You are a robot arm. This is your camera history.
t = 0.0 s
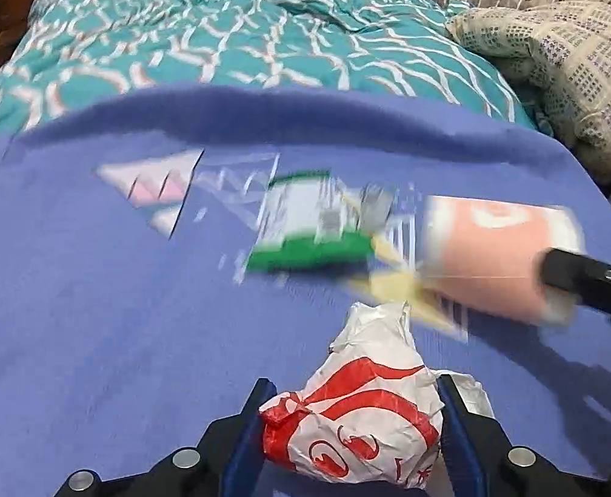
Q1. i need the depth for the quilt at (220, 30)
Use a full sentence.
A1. Along the camera's viewing axis, the quilt at (220, 30) is 59.9 centimeters out.

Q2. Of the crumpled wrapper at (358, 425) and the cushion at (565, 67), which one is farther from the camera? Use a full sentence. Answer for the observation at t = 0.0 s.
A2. Of the cushion at (565, 67) and the crumpled wrapper at (358, 425), the more remote from the camera is the cushion.

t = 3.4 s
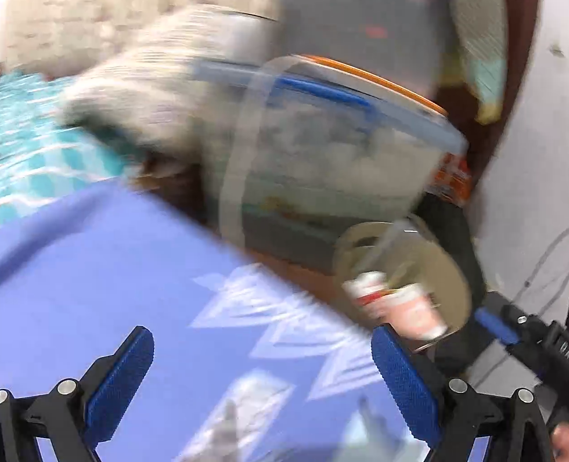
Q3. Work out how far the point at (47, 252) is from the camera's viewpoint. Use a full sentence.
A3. The point at (47, 252) is at a depth of 25.9 centimeters.

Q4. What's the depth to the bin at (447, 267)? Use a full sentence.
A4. The z-distance from the camera to the bin at (447, 267) is 40.0 centimeters.

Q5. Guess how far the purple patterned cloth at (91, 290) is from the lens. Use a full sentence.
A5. The purple patterned cloth at (91, 290) appears at a camera distance of 23.4 centimeters.

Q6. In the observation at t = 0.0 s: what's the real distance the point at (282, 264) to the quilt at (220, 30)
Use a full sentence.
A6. The 3D distance between the point at (282, 264) and the quilt at (220, 30) comes to 59.9 centimeters.

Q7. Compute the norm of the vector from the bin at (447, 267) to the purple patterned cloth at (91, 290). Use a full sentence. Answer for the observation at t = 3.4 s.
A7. The distance from the bin at (447, 267) to the purple patterned cloth at (91, 290) is 50.2 centimeters.

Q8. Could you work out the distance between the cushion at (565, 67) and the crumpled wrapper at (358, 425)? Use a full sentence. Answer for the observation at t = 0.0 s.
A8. As the crow flies, the cushion at (565, 67) to the crumpled wrapper at (358, 425) is 64.2 centimeters.

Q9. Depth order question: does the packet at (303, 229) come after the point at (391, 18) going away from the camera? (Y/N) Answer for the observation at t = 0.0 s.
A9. N

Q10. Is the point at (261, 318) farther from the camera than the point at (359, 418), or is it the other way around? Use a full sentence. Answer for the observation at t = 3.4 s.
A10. Between the point at (261, 318) and the point at (359, 418), the more distant from the lens is the point at (261, 318).

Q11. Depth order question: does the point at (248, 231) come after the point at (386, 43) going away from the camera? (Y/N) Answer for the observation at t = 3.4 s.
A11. Y

